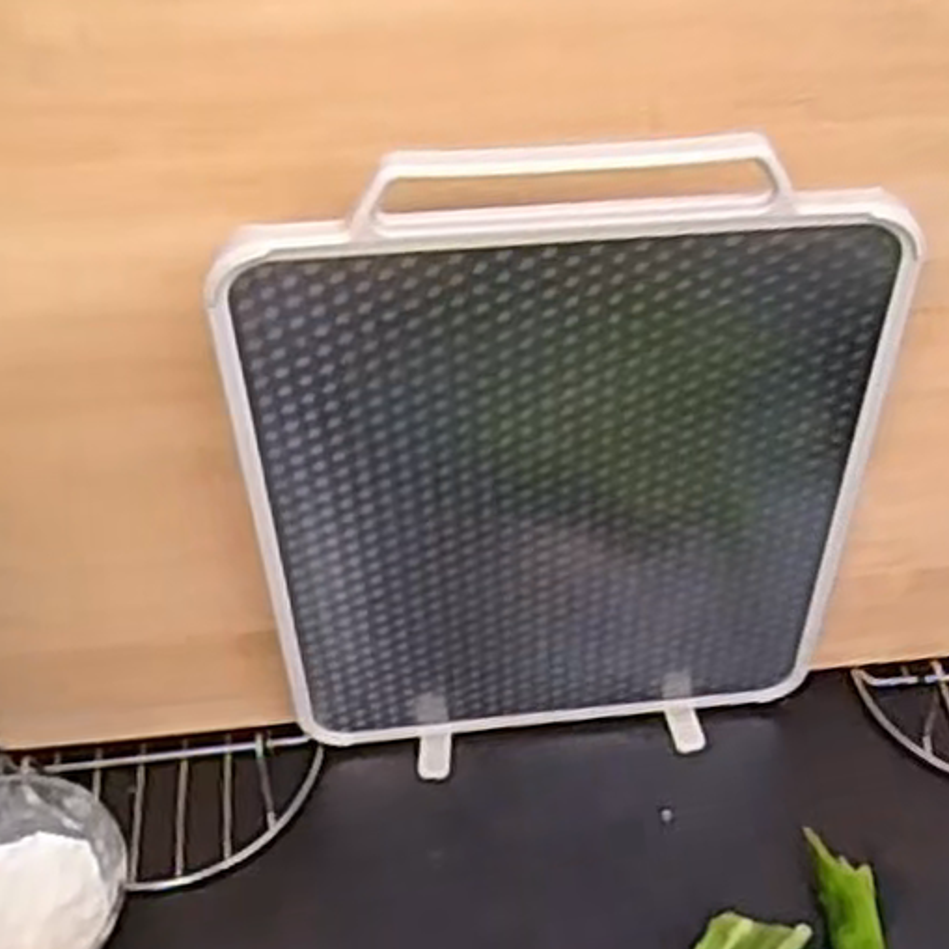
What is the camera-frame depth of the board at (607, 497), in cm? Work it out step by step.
Opposite edges: (206, 314), (909, 314)
Real size across the view ~ 33.2 cm
Apparent size = 909 - 206 = 703 px
Focal length ~ 1340 px
Distance from the camera = focal length * real size / apparent size = 1340 * 33.2 / 703 = 63.3 cm
